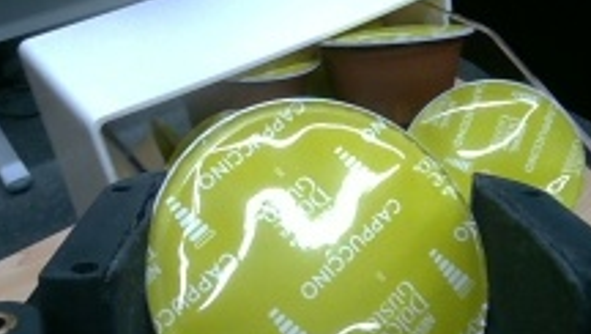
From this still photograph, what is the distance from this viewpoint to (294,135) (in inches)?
3.18

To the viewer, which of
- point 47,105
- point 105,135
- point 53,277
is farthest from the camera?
point 47,105

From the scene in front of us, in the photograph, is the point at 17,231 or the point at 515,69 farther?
the point at 17,231

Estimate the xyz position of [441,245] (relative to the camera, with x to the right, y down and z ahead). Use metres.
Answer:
(0.020, 0.011, 0.081)

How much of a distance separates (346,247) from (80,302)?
33 mm

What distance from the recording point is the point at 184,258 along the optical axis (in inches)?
2.90

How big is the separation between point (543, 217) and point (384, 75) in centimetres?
11.0

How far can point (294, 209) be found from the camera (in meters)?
0.08

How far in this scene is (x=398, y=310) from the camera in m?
0.08

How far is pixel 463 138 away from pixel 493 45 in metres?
0.04

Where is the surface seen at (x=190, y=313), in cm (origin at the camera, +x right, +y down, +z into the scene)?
(-1.3, 1.8, 7.2)

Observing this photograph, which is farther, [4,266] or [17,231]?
[17,231]

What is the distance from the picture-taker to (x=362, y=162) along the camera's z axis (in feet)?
0.27

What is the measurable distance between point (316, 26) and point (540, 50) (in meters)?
1.67

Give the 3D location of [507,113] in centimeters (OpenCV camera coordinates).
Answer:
(6.3, -1.6, 18.3)

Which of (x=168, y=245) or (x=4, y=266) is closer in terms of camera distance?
(x=168, y=245)

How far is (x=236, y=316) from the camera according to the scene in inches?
2.86

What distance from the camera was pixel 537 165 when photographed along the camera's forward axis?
0.585ft

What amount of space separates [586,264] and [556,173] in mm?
114

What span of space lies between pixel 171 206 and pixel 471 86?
13.7 centimetres

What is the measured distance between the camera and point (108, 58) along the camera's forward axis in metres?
0.18

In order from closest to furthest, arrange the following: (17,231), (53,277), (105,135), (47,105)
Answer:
(53,277)
(105,135)
(47,105)
(17,231)

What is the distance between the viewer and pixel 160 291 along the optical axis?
0.242 ft
